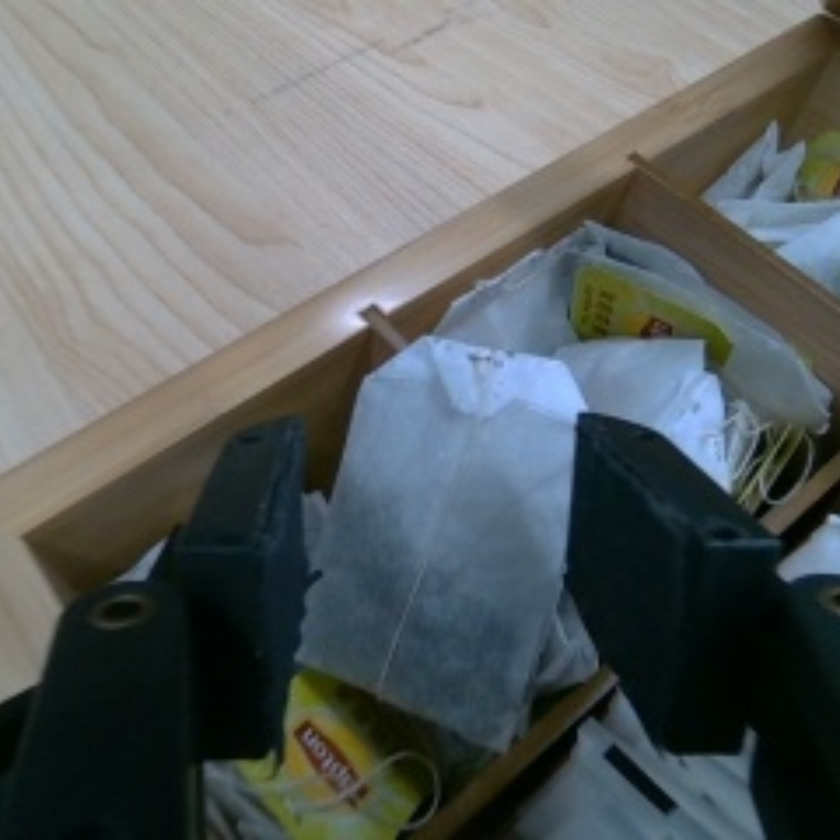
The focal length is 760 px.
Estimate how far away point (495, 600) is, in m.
0.11
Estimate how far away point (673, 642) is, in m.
0.07
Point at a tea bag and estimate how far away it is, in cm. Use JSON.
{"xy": [446, 526], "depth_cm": 11.5}
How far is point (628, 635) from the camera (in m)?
0.08
